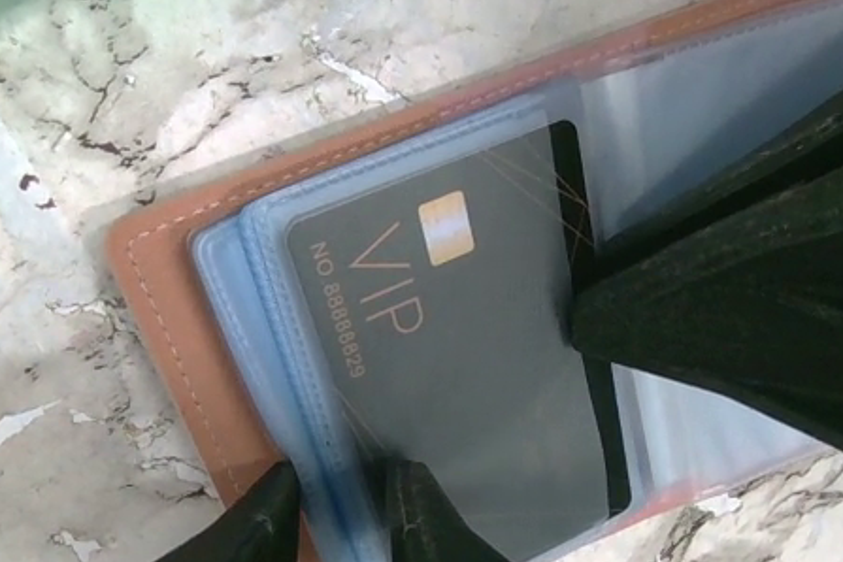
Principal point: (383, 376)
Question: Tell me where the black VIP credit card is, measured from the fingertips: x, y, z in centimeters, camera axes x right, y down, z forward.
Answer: (1.6, -3.8, -0.6)

